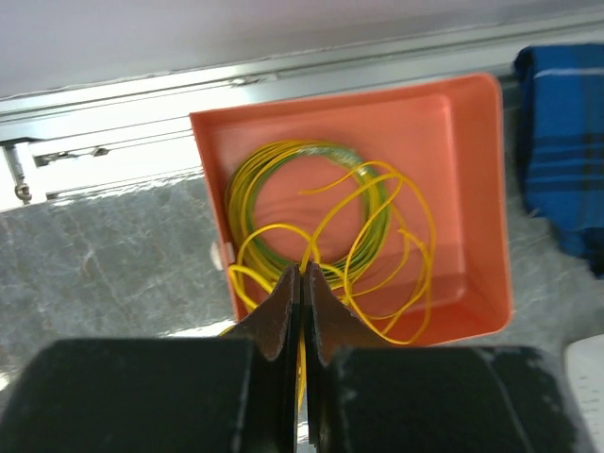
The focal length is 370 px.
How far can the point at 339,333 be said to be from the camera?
8.0 centimetres

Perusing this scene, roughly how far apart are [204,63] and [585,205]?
295 mm

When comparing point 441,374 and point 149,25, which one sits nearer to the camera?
point 441,374

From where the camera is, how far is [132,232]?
27.9 centimetres

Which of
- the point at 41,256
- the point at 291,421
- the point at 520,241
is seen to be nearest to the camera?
the point at 291,421

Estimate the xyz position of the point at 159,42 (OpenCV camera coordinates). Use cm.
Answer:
(-9.6, -12.0, 23.7)

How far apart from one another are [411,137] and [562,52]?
0.115 meters

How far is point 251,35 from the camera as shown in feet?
0.834

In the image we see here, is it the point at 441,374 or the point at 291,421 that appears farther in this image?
the point at 291,421

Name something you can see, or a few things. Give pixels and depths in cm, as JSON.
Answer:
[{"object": "orange bin", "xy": [481, 189], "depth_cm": 27.4}]

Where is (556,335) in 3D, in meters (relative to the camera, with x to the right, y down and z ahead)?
(0.238, 0.103, 0.349)

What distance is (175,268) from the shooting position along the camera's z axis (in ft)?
0.946

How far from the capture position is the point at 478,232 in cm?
28.9

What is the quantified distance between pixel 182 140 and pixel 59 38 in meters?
0.095

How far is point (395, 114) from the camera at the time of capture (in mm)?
290

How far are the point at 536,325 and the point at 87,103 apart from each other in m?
0.427

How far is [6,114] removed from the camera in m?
0.264

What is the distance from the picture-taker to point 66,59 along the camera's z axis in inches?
9.24
